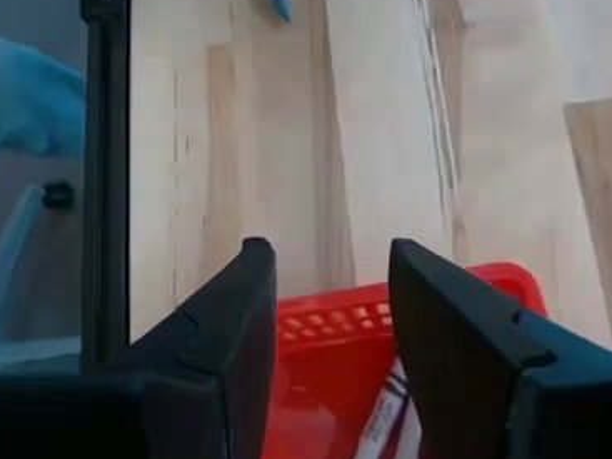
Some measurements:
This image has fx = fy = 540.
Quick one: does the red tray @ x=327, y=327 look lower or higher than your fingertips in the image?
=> lower
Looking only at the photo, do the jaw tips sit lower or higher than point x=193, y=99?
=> lower
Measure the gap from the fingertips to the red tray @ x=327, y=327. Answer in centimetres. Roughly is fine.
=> 8 cm
